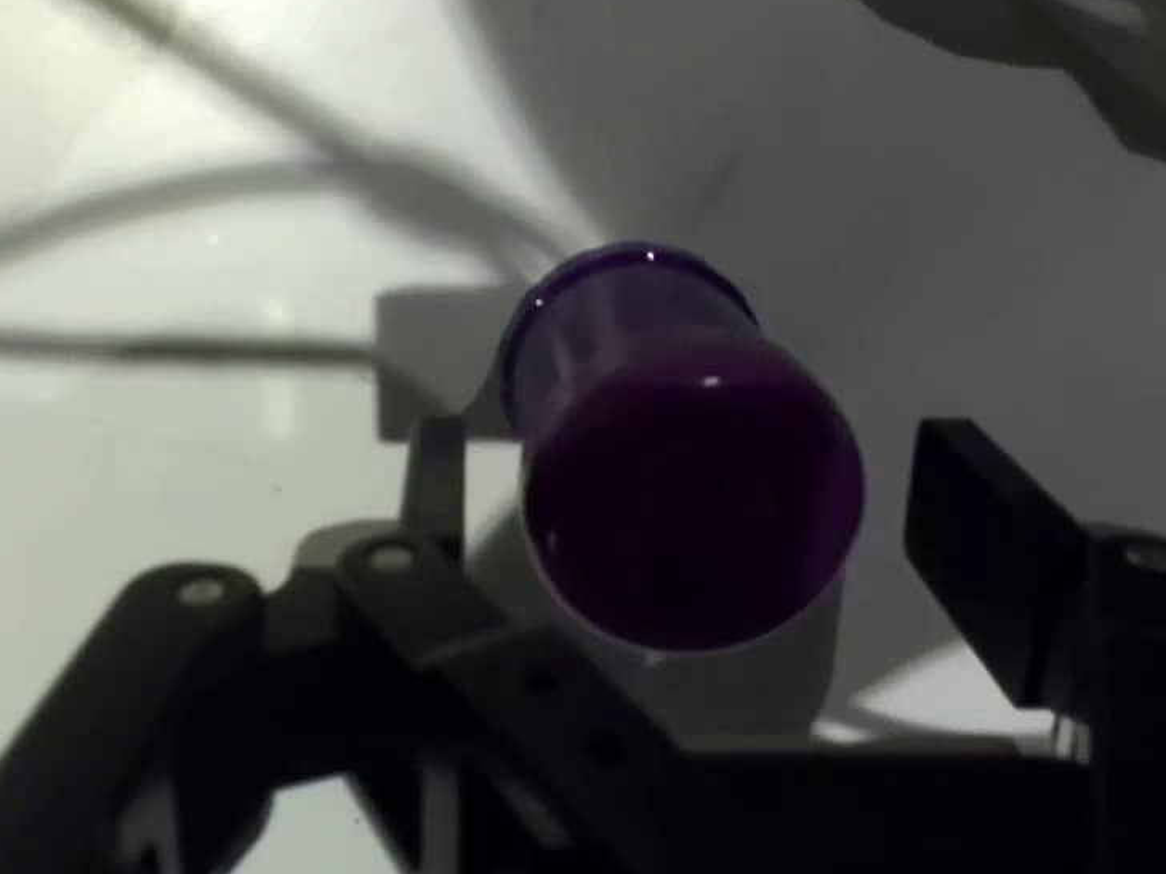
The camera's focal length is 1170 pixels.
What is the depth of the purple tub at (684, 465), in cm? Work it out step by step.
Actual size ≈ 4.1 cm
Opposite edges: (526, 534), (803, 368)
Size in the image = √((803 - 526)² + (534 - 368)²) = 323 px
Distance = focal length · actual size / size in the image = 1170 · 4.1 / 323 = 14.9 cm
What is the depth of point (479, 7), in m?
0.18
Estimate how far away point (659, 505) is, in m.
0.15
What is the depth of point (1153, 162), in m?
0.20
